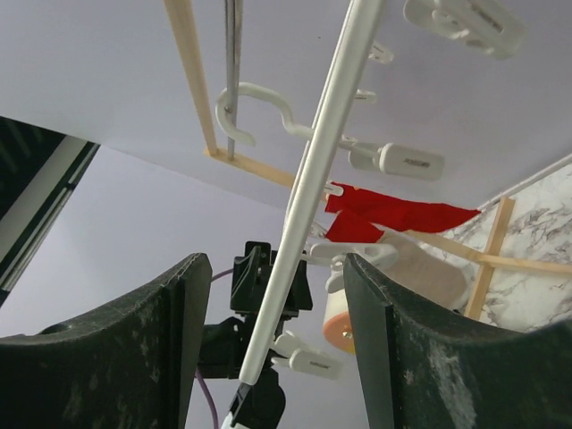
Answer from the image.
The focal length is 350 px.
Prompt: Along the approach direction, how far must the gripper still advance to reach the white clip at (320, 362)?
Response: 1.9 in

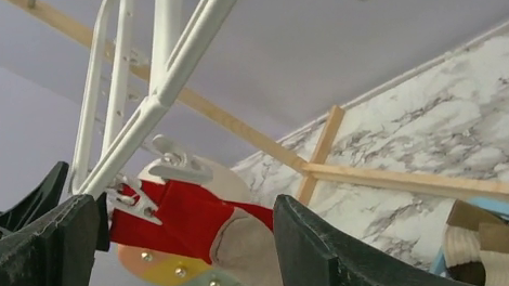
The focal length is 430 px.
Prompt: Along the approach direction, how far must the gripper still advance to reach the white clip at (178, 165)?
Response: 4.8 in

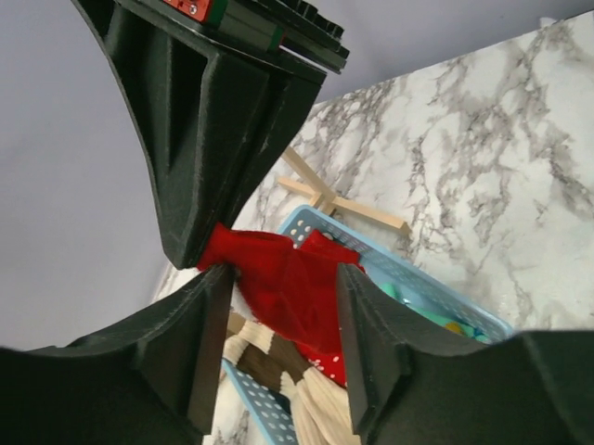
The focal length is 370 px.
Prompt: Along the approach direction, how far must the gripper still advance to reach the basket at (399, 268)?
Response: 4.8 in

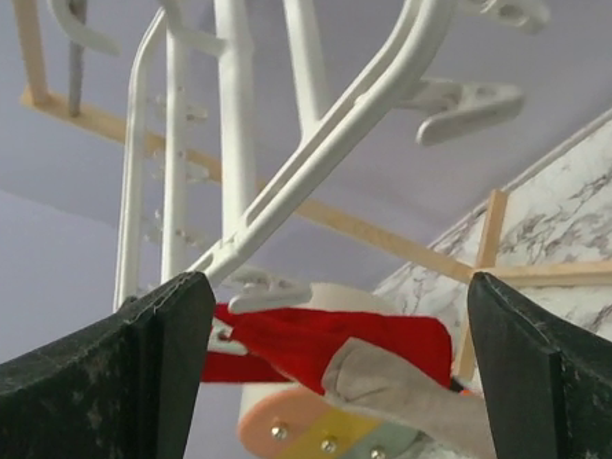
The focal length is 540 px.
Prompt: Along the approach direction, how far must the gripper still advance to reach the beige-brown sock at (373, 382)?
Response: 3.0 in

